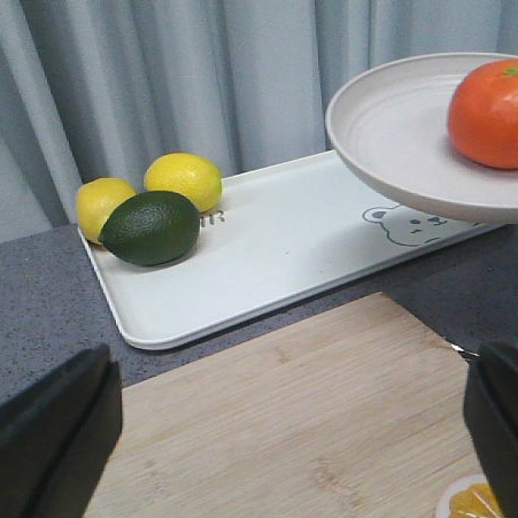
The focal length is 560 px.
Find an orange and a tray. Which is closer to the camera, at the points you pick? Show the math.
Orange: pixel (511, 106), depth ≈ 32.8 cm
Tray: pixel (296, 229), depth ≈ 54.9 cm
Compare the depths: 32.8 < 54.9
Answer: orange
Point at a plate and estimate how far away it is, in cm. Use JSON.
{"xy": [386, 117], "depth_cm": 41.7}
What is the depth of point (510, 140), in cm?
33.4
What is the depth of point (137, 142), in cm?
65.2
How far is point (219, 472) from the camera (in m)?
0.289
